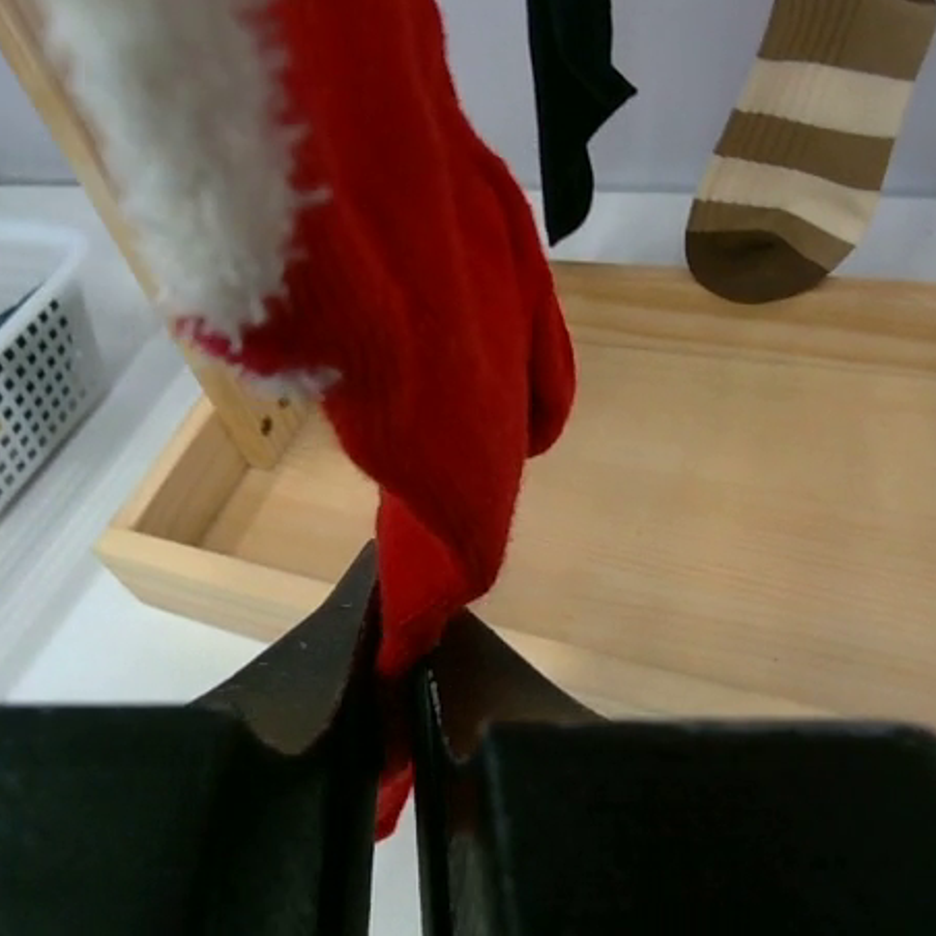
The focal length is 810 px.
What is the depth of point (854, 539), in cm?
34.7
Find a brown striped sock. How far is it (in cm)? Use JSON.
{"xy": [792, 185], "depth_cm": 37.3}
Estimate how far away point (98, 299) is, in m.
0.640
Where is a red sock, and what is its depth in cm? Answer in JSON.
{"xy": [408, 303], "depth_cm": 7.1}
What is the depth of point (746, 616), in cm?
33.7
